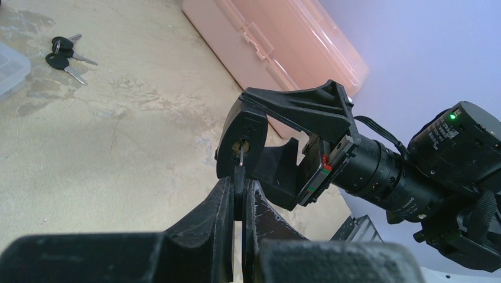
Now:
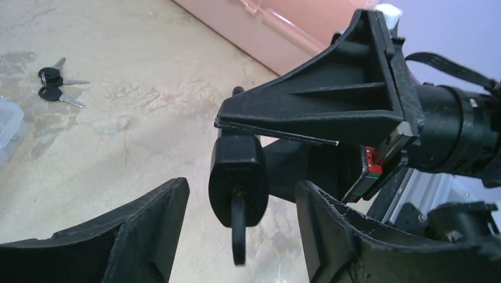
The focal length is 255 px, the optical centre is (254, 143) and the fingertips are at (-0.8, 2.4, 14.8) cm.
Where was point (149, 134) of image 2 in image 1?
[140, 130]
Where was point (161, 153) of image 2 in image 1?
[146, 151]
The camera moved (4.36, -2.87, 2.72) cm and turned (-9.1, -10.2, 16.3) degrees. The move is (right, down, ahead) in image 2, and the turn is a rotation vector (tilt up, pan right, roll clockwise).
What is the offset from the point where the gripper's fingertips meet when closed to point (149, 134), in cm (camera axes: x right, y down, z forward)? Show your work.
Match in image 1: (140, 130)
Lens distortion: small
Without the rotation = (140, 130) rotated by (9.1, 10.2, -16.3) degrees = (185, 116)
Parallax in x = 185 - 149 = 36 px
Pixels from centre = 185 - 254 = -69 px
Depth = (focal length · move right - pixels from centre · move ahead) / parallax = (255 · 4.36 - (-69) · 2.72) / 36 = (1111.8 - (-187.68)) / 36 = 1299.48 / 36 = 36.1 cm
Right of the camera = (x - centre x) · depth / focal length = (149 - 254) · 36.1 / 255 = -14.9 cm
Down from the camera = (y - centre y) · depth / focal length = (134 - 143) · 36.1 / 255 = -1.3 cm
From the fingertips = (right, down, depth) - fingertips = (-14.9, -1.3, 36.1) - (-0.8, 2.4, 14.8) = (-14.1, -3.7, 21.3) cm
Is that point where the fingertips would close? no
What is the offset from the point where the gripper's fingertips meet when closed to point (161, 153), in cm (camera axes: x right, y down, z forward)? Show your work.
Match in image 1: (146, 151)
Lens distortion: small
Without the rotation = (146, 151) rotated by (9.1, 10.2, -16.3) degrees = (196, 134)
Parallax in x = 196 - 161 = 35 px
Pixels from centre = 196 - 254 = -58 px
Depth = (focal length · move right - pixels from centre · move ahead) / parallax = (255 · 4.36 - (-58) · 2.72) / 35 = (1111.8 - (-157.76)) / 35 = 1269.56 / 35 = 36.3 cm
Right of the camera = (x - centre x) · depth / focal length = (161 - 254) · 36.3 / 255 = -13.2 cm
Down from the camera = (y - centre y) · depth / focal length = (153 - 143) · 36.3 / 255 = 1.4 cm
From the fingertips = (right, down, depth) - fingertips = (-13.2, 1.4, 36.3) - (-0.8, 2.4, 14.8) = (-12.4, -1.0, 21.5) cm
Is that point where the fingertips would close? no
